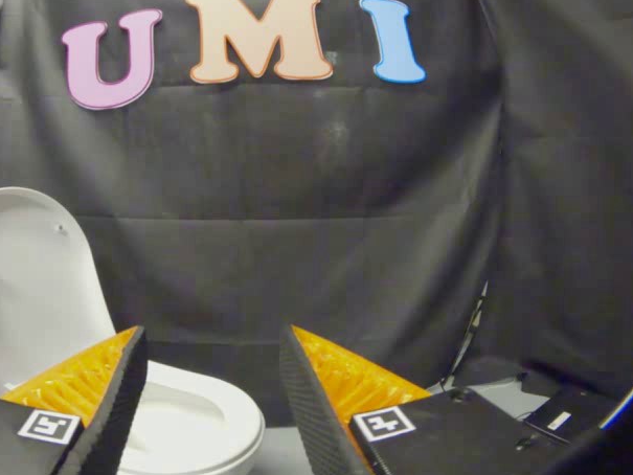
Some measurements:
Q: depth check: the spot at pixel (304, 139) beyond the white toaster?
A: I can't tell, because I don't see any white toaster.
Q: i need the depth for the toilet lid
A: 461 millimeters from the camera.
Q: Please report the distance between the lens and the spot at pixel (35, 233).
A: 477 millimeters from the camera.
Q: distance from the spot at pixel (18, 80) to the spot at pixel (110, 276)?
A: About 716 millimeters apart.
